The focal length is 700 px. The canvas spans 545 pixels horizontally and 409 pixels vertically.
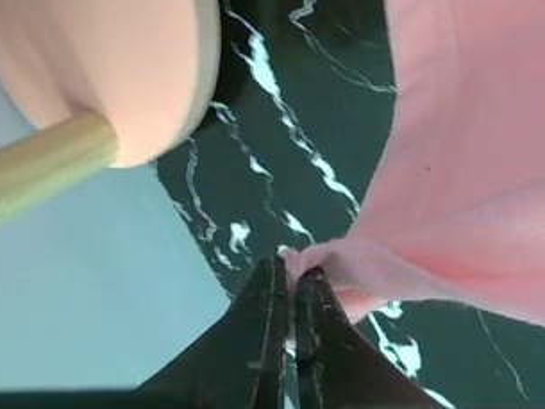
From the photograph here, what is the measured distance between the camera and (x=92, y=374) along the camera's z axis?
1.283 feet

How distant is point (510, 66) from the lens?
222 mm

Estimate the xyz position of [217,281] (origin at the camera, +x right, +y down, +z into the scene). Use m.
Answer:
(-0.032, 0.045, 0.410)

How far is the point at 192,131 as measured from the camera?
1.110 feet

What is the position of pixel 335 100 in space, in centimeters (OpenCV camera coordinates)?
(2.7, -4.5, 29.8)

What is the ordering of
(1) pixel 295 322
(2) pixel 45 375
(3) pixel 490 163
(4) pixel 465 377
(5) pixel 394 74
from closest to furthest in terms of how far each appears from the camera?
(1) pixel 295 322 → (3) pixel 490 163 → (5) pixel 394 74 → (4) pixel 465 377 → (2) pixel 45 375

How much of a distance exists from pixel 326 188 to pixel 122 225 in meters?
0.15

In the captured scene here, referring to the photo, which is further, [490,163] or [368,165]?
[368,165]

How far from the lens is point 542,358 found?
0.962 ft

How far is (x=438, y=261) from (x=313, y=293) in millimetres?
41

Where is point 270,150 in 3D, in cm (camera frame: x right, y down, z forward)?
(-0.1, -2.6, 33.5)

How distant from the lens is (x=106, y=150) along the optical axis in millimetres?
352

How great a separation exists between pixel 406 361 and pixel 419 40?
6.59 inches

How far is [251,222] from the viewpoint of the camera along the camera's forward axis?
36.7cm

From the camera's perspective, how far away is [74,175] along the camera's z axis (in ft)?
1.12

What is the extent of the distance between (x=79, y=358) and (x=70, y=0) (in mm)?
190

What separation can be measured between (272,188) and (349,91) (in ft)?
0.24

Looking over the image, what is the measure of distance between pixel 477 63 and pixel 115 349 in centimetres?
26.6

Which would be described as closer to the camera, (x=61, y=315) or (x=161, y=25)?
(x=161, y=25)

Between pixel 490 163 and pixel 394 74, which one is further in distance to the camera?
pixel 394 74

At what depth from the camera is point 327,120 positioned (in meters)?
0.30

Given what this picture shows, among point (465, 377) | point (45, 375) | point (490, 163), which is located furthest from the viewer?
point (45, 375)

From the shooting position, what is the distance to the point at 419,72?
252 millimetres
